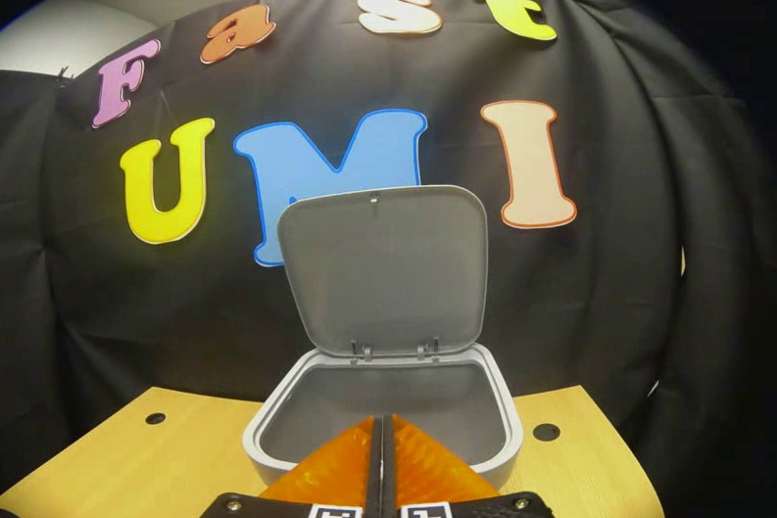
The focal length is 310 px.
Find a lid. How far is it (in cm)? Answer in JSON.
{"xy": [383, 247], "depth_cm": 29.8}
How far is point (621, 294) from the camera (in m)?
0.550
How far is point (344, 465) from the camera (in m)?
0.100
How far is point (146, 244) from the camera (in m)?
0.555
